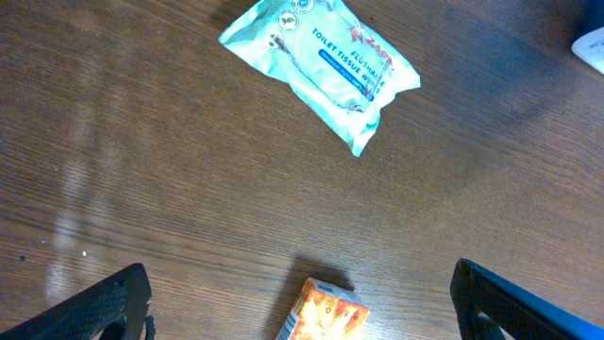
Question: how far ahead along the gripper direction is the pale green tissue pack located at [303, 39]
A: 3 inches B: 12 inches C: 6 inches D: 26 inches
Answer: C: 6 inches

